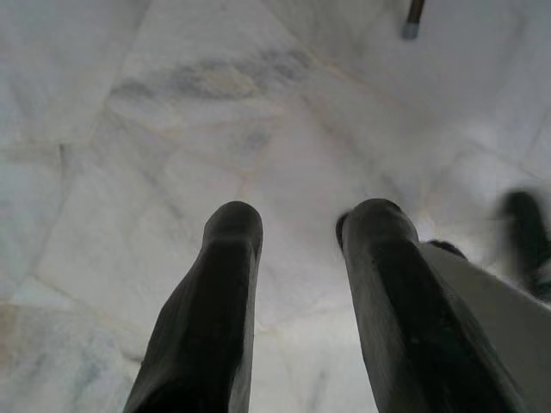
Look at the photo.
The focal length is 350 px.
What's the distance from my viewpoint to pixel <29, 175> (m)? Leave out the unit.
0.639
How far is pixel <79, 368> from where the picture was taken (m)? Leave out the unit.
0.659
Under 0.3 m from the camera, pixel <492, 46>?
no
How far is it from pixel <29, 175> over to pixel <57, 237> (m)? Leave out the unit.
0.124
